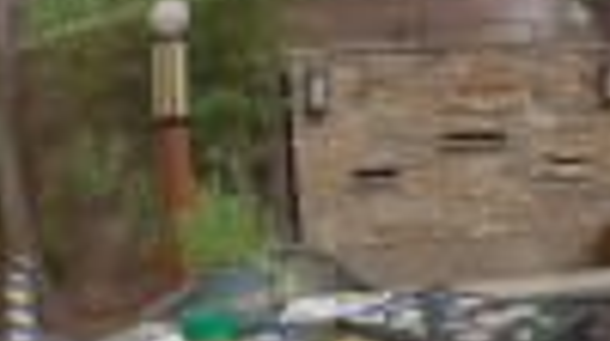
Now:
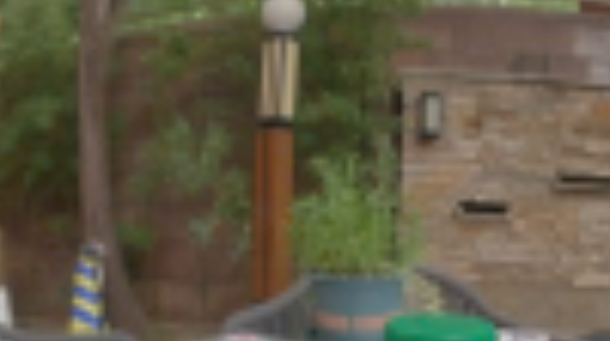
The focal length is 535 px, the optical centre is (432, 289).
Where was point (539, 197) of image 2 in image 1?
[428, 158]
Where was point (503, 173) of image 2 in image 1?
[391, 139]
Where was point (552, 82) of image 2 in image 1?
[430, 47]
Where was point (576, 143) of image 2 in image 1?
[459, 102]
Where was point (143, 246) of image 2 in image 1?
[64, 252]
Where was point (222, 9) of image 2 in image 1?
[116, 11]
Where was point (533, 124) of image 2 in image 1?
[416, 90]
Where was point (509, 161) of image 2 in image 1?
[395, 126]
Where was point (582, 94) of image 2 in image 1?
[461, 55]
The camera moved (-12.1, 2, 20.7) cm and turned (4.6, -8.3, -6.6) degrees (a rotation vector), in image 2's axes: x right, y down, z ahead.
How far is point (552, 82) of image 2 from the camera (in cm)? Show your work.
Match in image 1: (430, 47)
Lens distortion: too large to triangulate
Estimated depth: about 341.0 cm
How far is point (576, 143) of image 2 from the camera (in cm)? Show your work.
Match in image 1: (459, 102)
Lens distortion: too large to triangulate
Estimated depth: about 348.1 cm
